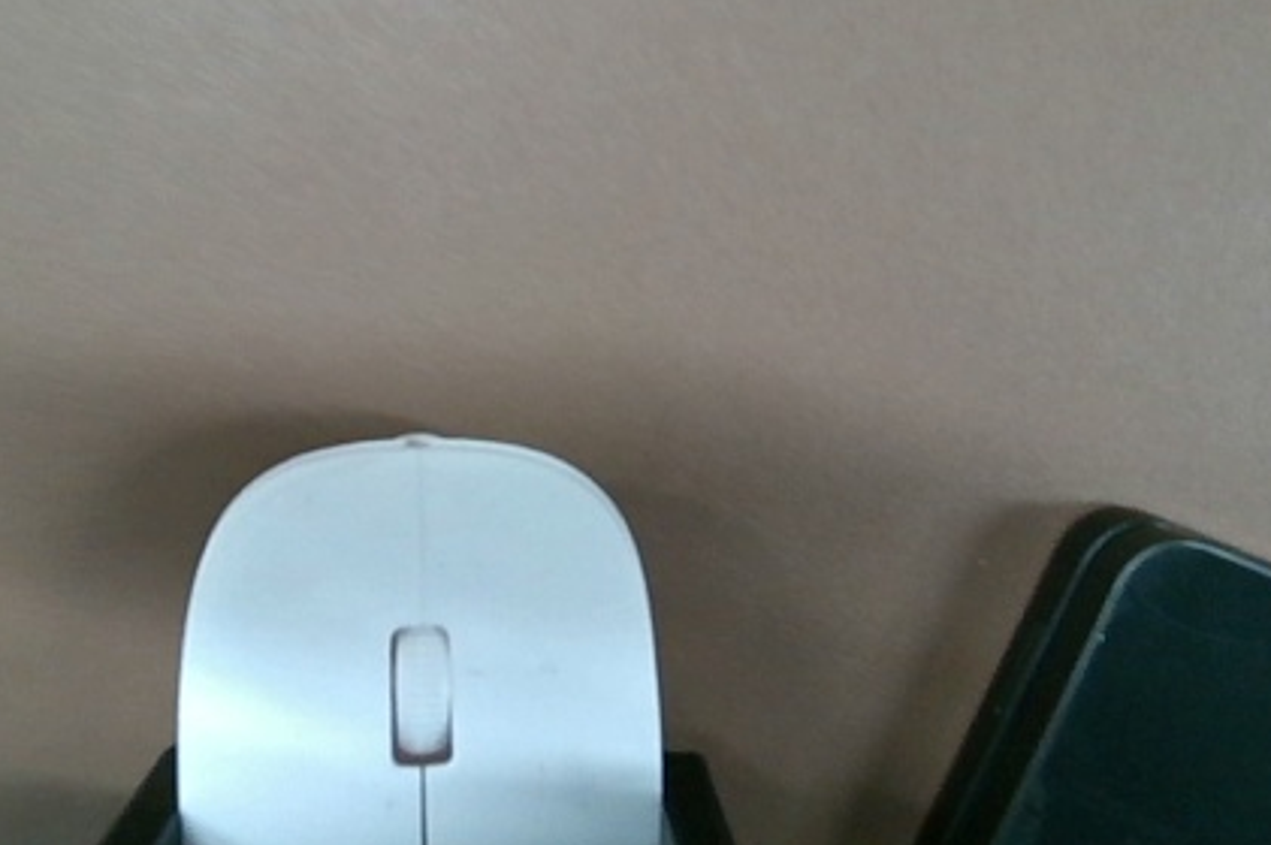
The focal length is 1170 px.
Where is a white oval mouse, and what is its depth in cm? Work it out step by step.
Position in the image: (424, 719)
Endpoints: (179, 758), (659, 758)
Span in pixels = 659 − 179 = 480 px
True span ≈ 5.7 cm
Depth = focal length × true span ÷ span in pixels = 1170 × 5.7 ÷ 480 = 13.9 cm
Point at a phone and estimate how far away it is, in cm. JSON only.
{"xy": [1203, 792], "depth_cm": 15.9}
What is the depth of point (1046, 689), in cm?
15.7
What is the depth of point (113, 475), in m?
0.158
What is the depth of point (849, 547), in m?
0.168
